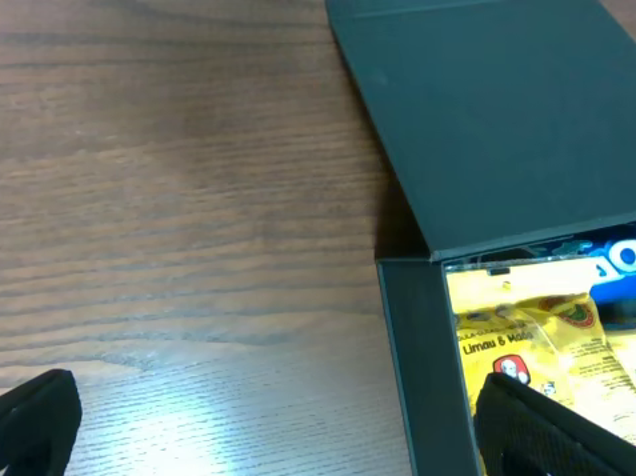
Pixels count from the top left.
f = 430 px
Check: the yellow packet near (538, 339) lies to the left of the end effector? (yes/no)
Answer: No.
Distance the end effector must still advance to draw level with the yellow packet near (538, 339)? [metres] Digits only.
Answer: 0.11
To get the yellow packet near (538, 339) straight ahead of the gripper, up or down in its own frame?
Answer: down
